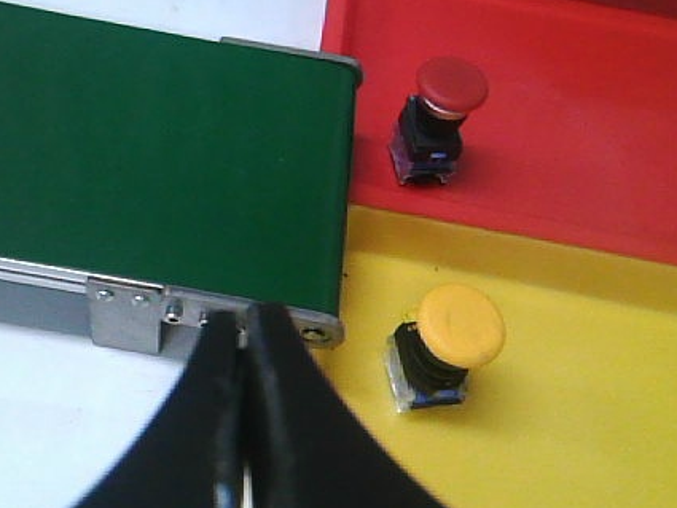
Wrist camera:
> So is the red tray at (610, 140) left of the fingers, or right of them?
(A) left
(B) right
(B) right
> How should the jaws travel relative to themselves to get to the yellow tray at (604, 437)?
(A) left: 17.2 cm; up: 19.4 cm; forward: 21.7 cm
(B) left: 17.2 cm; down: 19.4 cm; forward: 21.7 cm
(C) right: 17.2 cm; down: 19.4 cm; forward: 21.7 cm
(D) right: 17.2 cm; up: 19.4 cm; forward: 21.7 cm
(C) right: 17.2 cm; down: 19.4 cm; forward: 21.7 cm
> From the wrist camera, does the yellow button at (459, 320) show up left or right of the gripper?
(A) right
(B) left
(A) right
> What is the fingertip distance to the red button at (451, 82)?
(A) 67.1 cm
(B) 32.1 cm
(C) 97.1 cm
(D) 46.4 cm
(B) 32.1 cm
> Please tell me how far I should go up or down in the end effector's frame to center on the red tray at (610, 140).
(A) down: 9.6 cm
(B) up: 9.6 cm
(A) down: 9.6 cm
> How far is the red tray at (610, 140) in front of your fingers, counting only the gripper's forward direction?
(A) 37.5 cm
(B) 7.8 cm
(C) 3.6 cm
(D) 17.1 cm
(A) 37.5 cm
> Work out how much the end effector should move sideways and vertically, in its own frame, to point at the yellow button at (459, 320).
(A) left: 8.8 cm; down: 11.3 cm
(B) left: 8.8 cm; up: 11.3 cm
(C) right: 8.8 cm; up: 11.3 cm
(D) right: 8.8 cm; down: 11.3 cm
(D) right: 8.8 cm; down: 11.3 cm
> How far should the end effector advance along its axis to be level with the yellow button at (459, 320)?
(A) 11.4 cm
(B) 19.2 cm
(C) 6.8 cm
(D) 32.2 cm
(B) 19.2 cm
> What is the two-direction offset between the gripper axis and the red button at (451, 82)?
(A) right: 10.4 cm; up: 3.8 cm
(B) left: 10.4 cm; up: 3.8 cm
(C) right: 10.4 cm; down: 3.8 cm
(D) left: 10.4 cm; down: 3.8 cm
(C) right: 10.4 cm; down: 3.8 cm
